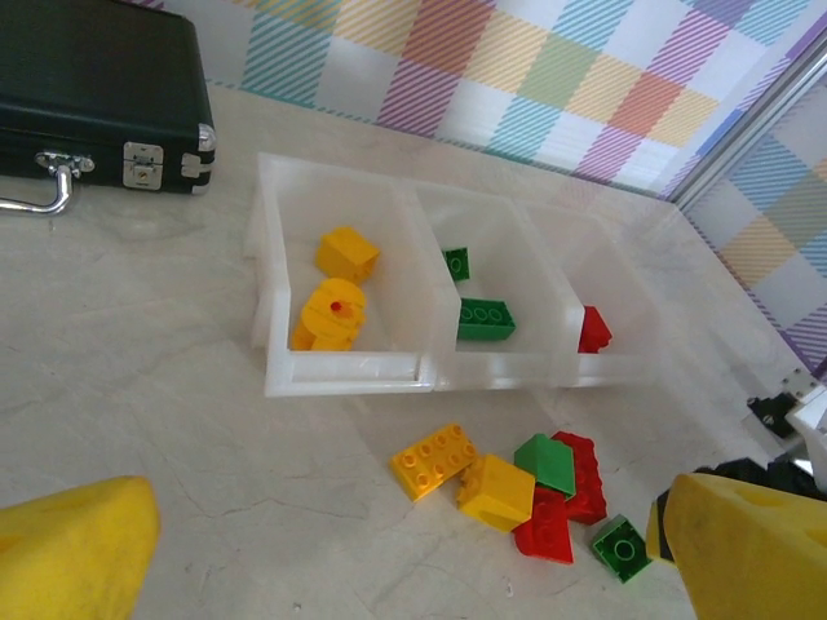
1. If you covered the half of the photo that does show the small green brick located at (544,457), which half would stay visible, left or right?
left
2. Which side border of the image, left or right, has less space between it and the small green brick located at (544,457)?
right
